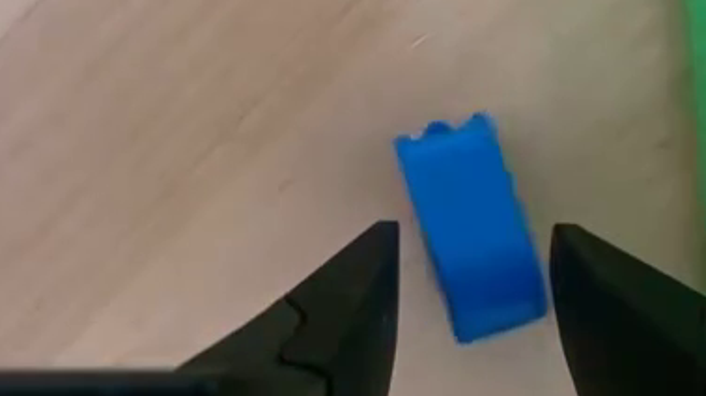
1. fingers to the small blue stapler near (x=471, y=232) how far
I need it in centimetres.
0.8
